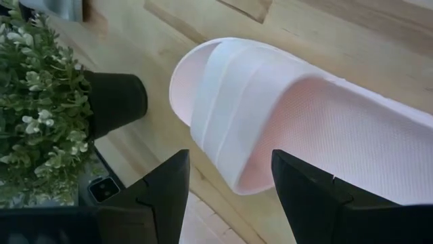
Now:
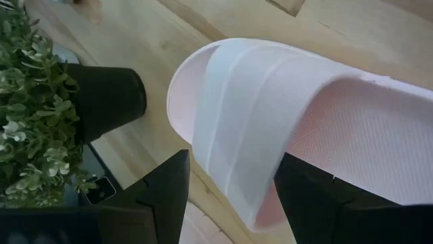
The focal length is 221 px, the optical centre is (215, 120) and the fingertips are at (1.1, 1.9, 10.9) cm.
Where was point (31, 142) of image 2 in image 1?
[56, 128]
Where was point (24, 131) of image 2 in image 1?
[51, 119]
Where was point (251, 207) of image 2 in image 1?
[235, 169]
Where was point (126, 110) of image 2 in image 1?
[130, 109]
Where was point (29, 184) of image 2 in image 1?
[55, 161]
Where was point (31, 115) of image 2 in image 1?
[56, 108]
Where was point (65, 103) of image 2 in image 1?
[82, 98]
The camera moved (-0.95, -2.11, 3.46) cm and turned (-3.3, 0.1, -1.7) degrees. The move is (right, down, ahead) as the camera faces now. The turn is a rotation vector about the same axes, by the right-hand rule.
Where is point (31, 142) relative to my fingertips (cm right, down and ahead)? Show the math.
Same point in image 1: (56, 128)
Lens distortion: small
Without the rotation = (56, 128) rotated by (3.3, -0.1, 1.7) degrees = (55, 111)
Parallax in y = 111 - 142 = -31 px
Pixels from centre = 111 - 120 = -9 px
Depth = (focal length · move down - pixels from centre · move ahead) / parallax = (221 · (-2.11) - (-9) · 3.46) / (-31) = (-466.31 - (-31.14)) / (-31) = -435.17 / (-31) = 14.0 cm
Right of the camera = (x - centre x) · depth / focal length = (31 - 215) · 14.0 / 221 = -11.7 cm
Down from the camera = (y - centre y) · depth / focal length = (142 - 120) · 14.0 / 221 = 1.4 cm
From the fingertips = (right, down, depth) - fingertips = (-11.7, 1.4, 14.0) - (1.1, 1.9, 10.9) = (-12.8, -0.5, 3.1) cm
Between the fingers? no
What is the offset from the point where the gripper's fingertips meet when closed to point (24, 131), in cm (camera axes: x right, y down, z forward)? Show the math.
Same point in image 1: (51, 119)
Lens distortion: small
Without the rotation = (51, 119) rotated by (3.3, -0.1, 1.7) degrees = (50, 101)
Parallax in y = 101 - 131 = -30 px
Pixels from centre = 101 - 120 = -19 px
Depth = (focal length · move down - pixels from centre · move ahead) / parallax = (221 · (-2.11) - (-19) · 3.46) / (-30) = (-466.31 - (-65.74)) / (-30) = -400.57 / (-30) = 13.4 cm
Right of the camera ≈ -11.8 cm
Down from the camera ≈ 0.7 cm
From the fingertips = (right, down, depth) - fingertips = (-11.8, 0.7, 13.4) - (1.1, 1.9, 10.9) = (-12.9, -1.2, 2.5) cm
Between the fingers? no
